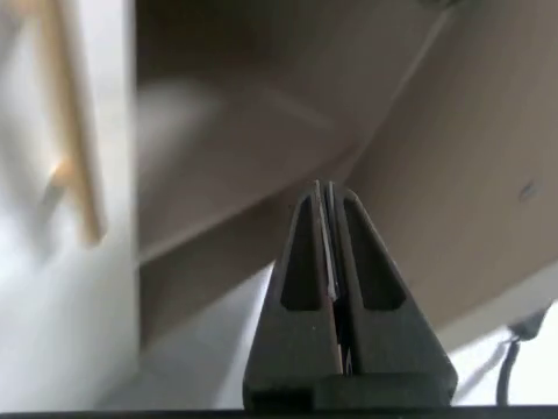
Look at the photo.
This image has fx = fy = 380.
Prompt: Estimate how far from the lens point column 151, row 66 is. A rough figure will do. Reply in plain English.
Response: 535 millimetres or so.

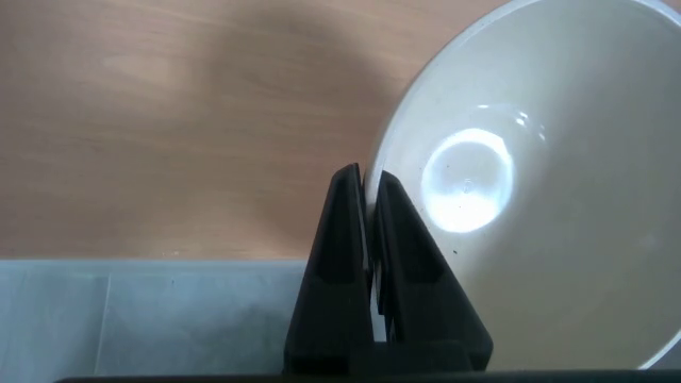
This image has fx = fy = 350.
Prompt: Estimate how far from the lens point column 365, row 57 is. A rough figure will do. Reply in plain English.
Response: 238 millimetres or so.

